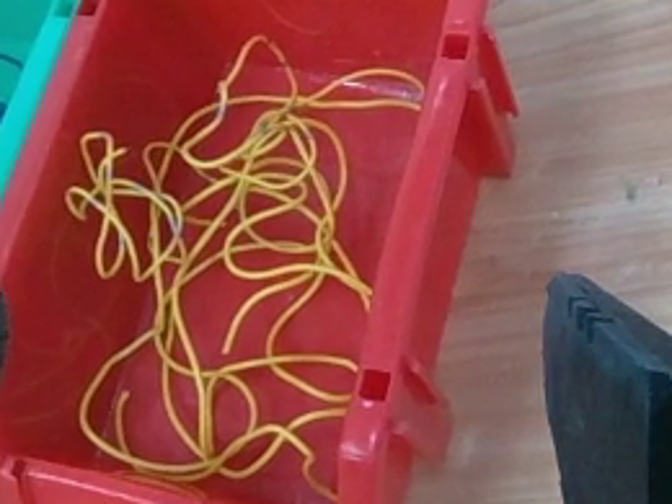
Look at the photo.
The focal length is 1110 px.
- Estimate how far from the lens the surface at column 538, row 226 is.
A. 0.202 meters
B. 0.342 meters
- B.
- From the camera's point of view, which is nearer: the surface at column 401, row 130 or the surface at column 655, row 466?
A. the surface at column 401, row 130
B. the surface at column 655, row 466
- B.
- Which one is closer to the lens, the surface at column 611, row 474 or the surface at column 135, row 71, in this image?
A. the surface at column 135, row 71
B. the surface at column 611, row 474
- B.
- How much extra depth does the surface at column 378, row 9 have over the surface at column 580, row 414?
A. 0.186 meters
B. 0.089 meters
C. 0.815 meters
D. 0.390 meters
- A.
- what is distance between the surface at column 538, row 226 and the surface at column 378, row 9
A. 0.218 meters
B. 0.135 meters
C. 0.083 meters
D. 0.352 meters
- C.
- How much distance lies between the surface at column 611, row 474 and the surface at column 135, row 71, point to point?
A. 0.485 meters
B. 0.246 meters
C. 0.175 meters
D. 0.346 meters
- B.
